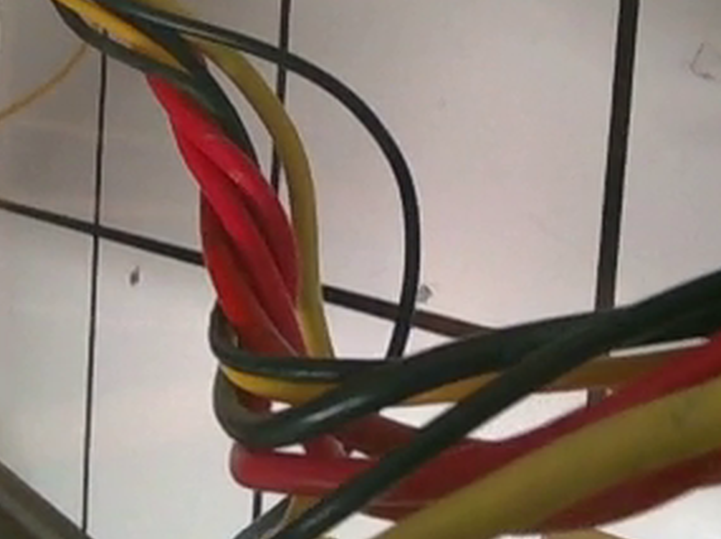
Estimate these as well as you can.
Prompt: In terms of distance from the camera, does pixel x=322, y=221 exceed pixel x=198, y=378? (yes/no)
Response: No.

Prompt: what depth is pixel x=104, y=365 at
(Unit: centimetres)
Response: Approximately 31.7 centimetres.

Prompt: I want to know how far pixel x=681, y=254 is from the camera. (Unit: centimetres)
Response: Looks like 15.2 centimetres.

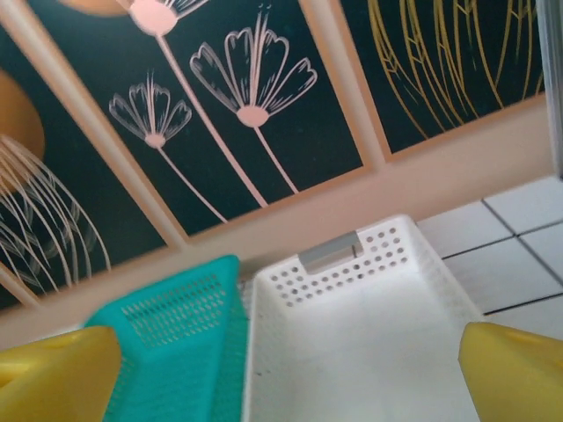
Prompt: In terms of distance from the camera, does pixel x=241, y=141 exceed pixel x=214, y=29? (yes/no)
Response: Yes.

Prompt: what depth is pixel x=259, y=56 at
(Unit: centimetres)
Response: Approximately 44.7 centimetres.

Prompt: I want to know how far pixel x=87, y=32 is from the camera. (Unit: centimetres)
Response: Looks like 44.1 centimetres.

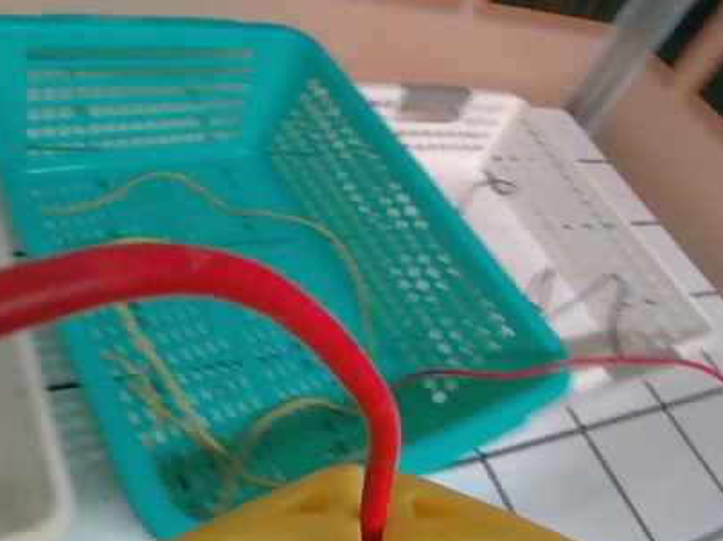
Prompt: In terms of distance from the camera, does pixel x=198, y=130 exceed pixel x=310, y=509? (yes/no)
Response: Yes.

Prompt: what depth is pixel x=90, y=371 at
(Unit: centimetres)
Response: Approximately 29.5 centimetres.

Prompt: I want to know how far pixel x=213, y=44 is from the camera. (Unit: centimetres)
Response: Looks like 50.9 centimetres.

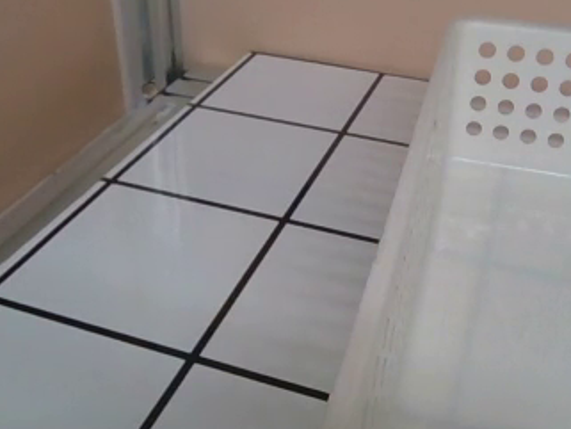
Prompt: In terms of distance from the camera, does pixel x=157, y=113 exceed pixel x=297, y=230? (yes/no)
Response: Yes.

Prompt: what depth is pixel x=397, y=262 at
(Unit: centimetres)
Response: Approximately 19.8 centimetres.

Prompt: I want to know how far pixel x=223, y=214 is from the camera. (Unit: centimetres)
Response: Looks like 35.7 centimetres.

